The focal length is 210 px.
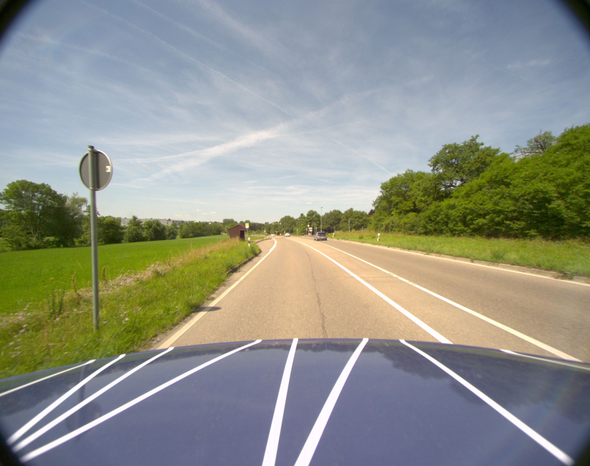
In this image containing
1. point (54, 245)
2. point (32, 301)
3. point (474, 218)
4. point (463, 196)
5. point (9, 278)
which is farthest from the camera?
point (54, 245)

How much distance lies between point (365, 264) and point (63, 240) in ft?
314

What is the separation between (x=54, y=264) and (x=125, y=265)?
9772mm

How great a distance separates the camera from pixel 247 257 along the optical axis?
448 inches

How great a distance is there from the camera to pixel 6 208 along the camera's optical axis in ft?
198

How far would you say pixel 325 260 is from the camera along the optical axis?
11.7 m

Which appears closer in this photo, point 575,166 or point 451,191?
point 575,166

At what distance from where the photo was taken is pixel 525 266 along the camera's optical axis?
6.76 m

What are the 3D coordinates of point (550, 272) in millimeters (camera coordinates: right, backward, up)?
(7246, -5890, -1041)

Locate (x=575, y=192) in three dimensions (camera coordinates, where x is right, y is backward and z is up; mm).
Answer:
(13289, -9866, 2043)

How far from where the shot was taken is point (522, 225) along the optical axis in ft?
41.0

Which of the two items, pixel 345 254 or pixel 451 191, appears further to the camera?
pixel 451 191

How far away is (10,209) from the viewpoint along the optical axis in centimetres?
6083

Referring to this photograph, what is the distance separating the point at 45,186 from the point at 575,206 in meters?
101

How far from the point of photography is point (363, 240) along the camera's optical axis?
25193 millimetres

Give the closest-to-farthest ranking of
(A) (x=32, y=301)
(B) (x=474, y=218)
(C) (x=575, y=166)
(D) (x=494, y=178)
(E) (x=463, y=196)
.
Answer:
(A) (x=32, y=301)
(C) (x=575, y=166)
(D) (x=494, y=178)
(B) (x=474, y=218)
(E) (x=463, y=196)

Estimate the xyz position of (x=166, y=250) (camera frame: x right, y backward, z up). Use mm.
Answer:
(-19569, -31220, -2329)

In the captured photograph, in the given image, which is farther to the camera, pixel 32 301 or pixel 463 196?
pixel 463 196

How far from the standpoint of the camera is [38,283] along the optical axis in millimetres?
10024

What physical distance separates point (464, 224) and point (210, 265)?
2070cm

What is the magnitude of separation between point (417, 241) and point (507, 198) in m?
6.07

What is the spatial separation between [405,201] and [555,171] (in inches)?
1031

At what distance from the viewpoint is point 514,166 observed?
14.6 meters
